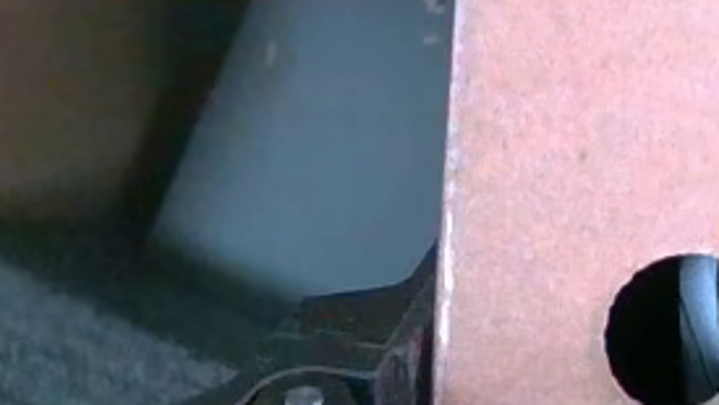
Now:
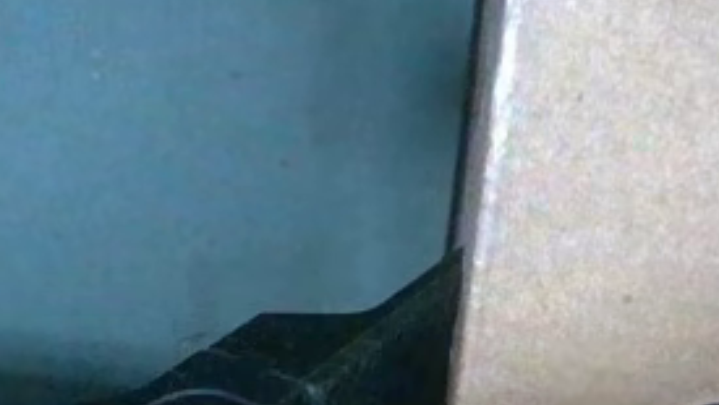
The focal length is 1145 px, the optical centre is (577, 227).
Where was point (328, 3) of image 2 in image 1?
hidden
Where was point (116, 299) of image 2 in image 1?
[343, 290]
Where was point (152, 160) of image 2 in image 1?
[392, 224]
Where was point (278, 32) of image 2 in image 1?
hidden
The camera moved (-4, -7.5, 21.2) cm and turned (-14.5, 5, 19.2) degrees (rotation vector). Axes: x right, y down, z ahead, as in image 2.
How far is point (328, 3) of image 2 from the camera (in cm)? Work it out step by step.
In image 1: hidden, so can't triangulate
Depth by eye ~ 27.1 cm
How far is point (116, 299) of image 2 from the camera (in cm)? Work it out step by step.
In image 1: (343, 290)
Lens distortion: small
With the camera's turn undone = (343, 290) rotated by (14.5, -5, -19.2) degrees = (221, 95)
Shift in y = 95 - 299 = -204 px
Pixels from centre = 95 - 227 = -132 px
Depth = (focal length * move down - pixels from centre * move ahead) / shift = (1145 * (-7.5) - (-132) * 21.2) / (-204) = (-8587.5 - (-2798.4)) / (-204) = -5789.1 / (-204) = 28.4 cm
